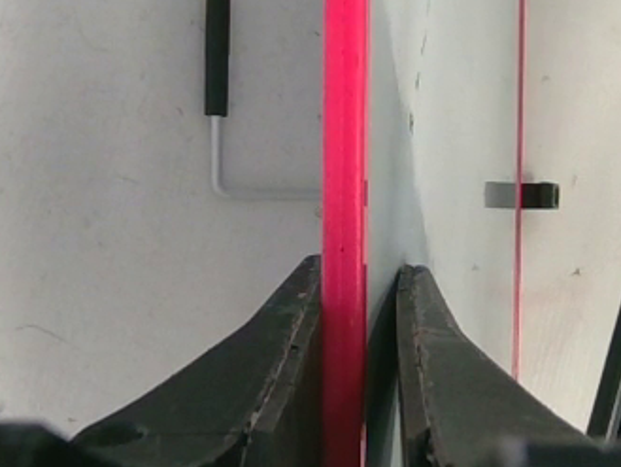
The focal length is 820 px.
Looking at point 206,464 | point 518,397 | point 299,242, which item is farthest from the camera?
point 299,242

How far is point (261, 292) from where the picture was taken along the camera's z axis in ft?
1.220

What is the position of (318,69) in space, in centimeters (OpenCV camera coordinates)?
(0.4, -7.6, 37.4)

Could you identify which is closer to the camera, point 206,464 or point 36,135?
point 206,464

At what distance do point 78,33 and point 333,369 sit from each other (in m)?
0.258

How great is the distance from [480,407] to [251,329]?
3.7 centimetres

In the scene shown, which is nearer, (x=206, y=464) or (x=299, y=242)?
(x=206, y=464)

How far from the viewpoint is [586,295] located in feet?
1.453

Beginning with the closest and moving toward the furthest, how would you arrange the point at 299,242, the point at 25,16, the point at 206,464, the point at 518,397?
the point at 206,464, the point at 518,397, the point at 25,16, the point at 299,242

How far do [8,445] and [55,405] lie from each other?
0.325m

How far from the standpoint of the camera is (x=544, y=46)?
0.419m

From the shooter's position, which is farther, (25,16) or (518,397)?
(25,16)

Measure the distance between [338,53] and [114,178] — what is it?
245 millimetres

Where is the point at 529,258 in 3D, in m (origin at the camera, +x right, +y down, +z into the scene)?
(0.117, 0.013, 0.425)

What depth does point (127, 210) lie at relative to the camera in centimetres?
34.7

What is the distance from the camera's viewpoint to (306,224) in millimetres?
377

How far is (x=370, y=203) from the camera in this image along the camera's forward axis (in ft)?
0.409

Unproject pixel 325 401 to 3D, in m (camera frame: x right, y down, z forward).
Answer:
(0.002, 0.023, 0.115)

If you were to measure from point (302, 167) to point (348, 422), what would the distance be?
26.6 cm

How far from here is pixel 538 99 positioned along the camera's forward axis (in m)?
0.420

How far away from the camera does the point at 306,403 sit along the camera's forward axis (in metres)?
0.104

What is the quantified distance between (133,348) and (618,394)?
10.99 inches

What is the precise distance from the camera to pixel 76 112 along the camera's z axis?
0.336m
